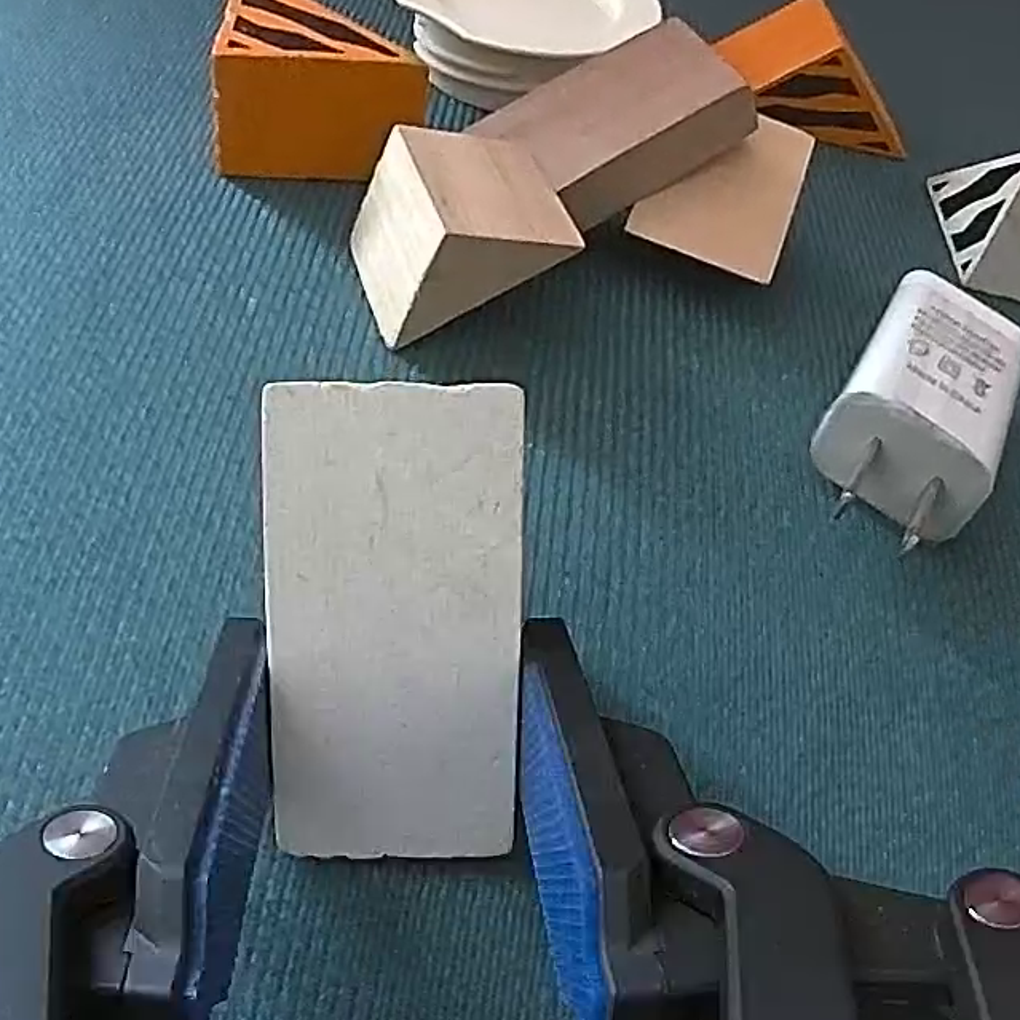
Looking at the white plug-in charger @ [917, 425] and the pale rectangular block @ [393, 490], the one further back is the white plug-in charger.
The estimated width of the pale rectangular block @ [393, 490] is 2.9 cm.
Taking depth into account, the pale rectangular block @ [393, 490] and the white plug-in charger @ [917, 425] are 8.9 cm apart.
